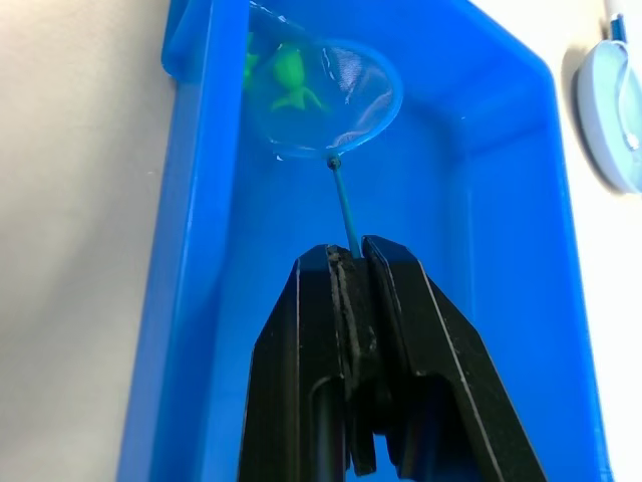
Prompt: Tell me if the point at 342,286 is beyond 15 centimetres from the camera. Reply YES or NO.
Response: NO

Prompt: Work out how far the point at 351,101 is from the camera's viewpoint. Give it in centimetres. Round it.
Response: about 17 centimetres

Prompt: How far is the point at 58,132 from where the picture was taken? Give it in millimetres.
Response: about 147 millimetres

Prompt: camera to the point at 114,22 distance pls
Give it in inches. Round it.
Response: about 7 inches

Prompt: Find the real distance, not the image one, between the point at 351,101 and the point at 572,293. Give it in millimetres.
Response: about 146 millimetres

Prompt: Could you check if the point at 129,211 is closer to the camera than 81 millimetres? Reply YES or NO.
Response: NO

